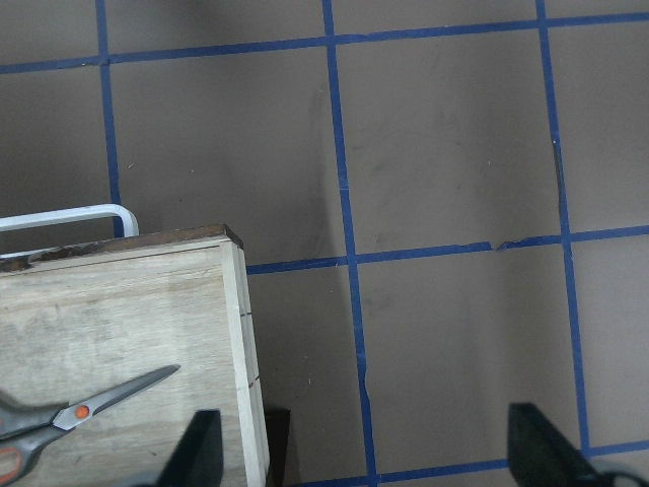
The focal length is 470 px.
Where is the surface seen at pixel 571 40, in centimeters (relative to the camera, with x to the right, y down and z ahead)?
(27.3, -22.9, 52.2)

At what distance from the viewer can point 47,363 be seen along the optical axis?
1.255 feet

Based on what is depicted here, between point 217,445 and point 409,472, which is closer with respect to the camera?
point 217,445

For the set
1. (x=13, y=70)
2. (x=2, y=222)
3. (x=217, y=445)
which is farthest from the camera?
(x=13, y=70)

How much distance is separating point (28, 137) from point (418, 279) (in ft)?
1.448

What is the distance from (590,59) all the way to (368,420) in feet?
1.540

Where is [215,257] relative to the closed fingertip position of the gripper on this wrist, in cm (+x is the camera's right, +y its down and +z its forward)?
(-10.0, -4.8, 21.2)

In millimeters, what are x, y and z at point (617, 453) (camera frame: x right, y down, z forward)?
(324, 231, 522)

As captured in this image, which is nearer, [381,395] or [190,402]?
[190,402]

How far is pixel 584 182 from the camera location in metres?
0.522

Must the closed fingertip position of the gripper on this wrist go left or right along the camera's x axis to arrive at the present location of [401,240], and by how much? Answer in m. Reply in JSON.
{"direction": "right", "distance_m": 0.069}

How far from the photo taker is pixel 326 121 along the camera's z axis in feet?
1.671

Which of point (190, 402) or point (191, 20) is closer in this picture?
point (190, 402)

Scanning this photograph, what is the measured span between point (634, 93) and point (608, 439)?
38.8 centimetres

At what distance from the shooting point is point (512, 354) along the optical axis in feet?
1.700

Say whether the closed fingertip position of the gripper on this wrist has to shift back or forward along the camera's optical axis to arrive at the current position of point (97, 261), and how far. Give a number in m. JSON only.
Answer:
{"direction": "forward", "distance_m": 0.190}

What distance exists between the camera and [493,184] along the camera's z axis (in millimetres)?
518

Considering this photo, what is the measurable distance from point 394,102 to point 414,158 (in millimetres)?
64

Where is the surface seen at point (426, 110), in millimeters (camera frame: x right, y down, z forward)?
(110, -148, 514)

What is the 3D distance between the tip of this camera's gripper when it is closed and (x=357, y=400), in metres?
0.367

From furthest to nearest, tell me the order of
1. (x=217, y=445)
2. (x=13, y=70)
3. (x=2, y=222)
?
(x=13, y=70) > (x=2, y=222) > (x=217, y=445)

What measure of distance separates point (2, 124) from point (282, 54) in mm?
305

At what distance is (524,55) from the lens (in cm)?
52.0

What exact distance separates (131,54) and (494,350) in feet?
1.658

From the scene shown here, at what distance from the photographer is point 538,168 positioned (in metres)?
0.520

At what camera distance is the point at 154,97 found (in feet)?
1.643

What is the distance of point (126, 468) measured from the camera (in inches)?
14.70
